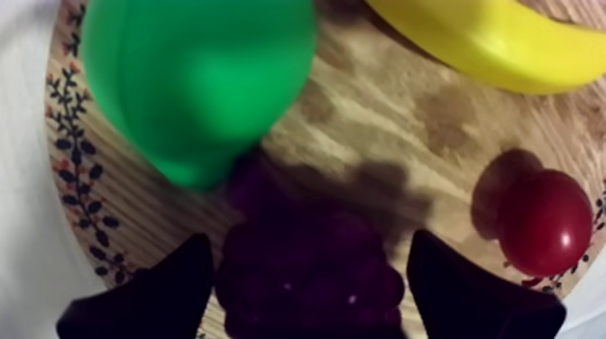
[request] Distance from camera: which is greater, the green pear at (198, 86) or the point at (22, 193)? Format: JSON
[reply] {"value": "point at (22, 193)"}
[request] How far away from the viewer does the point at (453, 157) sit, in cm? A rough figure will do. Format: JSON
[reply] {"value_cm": 15}
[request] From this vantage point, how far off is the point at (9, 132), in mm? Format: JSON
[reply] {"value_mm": 127}
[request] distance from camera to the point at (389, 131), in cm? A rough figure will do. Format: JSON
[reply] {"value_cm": 14}
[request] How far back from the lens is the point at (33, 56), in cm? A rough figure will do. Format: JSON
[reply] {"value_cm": 12}
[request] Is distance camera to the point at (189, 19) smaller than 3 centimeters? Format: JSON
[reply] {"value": false}
